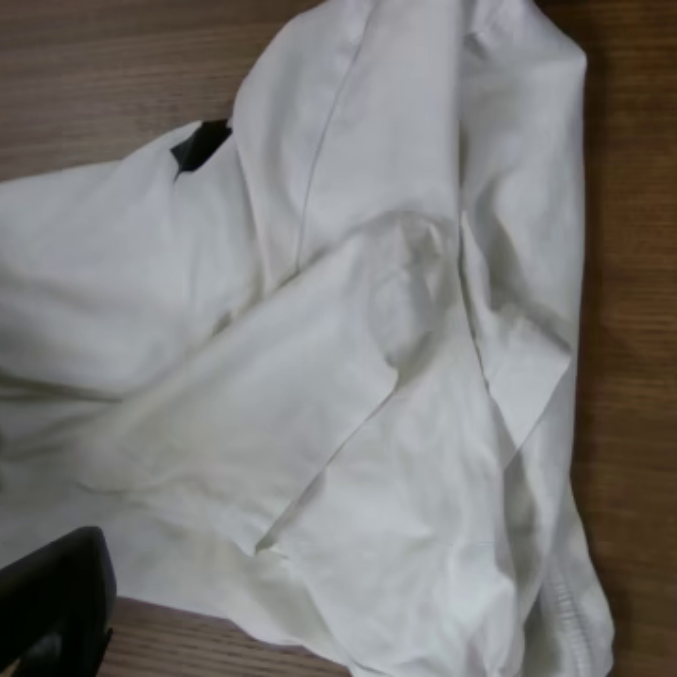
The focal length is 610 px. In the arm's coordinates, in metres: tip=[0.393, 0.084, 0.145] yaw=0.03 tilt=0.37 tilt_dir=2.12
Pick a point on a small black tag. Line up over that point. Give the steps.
Small black tag: pixel (200, 143)
Where the gripper would land: (485, 395)
Error right in the image ≈ -0.113 m
Error up in the image ≈ 0.093 m
Image right, in the arm's axes = (cos(yaw), sin(yaw)) = (cos(0.03), sin(0.03)) = (1.000, 0.030)
Image up, in the arm's axes = (-sin(yaw), cos(yaw)) = (-0.030, 1.000)
Move = error right × image right + error up × image up = -0.113 × (1.000, 0.030) + 0.093 × (-0.030, 1.000) = (-0.116, 0.090) m
Goal = tip + move = (0.393, 0.084) + (-0.116, 0.090) = (0.277, 0.174) m
Length of the move = √((-0.116)² + 0.090²) = 0.147 m
Lined up to begin with (within 0.02 m)? 0.147 ≥ 0.02, so no
